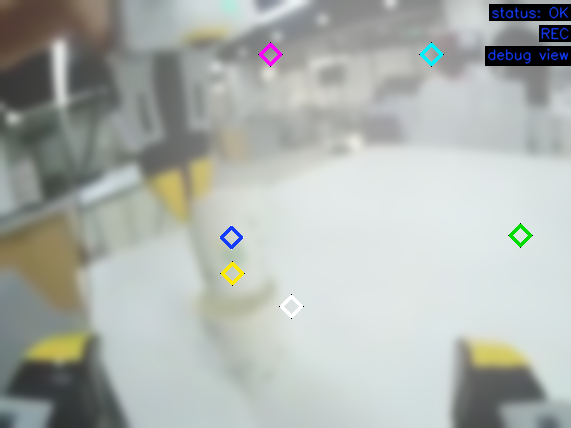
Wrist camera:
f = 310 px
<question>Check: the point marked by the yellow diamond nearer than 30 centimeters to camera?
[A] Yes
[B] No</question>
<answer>A</answer>
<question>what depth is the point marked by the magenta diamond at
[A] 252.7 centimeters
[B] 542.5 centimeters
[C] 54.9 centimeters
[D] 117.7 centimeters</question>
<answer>B</answer>
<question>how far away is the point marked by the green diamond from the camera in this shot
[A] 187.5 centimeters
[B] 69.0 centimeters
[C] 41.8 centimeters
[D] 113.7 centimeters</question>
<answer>C</answer>
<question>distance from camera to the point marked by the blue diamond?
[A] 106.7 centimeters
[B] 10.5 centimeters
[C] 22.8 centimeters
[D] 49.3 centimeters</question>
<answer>C</answer>
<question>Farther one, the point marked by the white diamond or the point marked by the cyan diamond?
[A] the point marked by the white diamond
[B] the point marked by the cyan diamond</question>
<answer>B</answer>
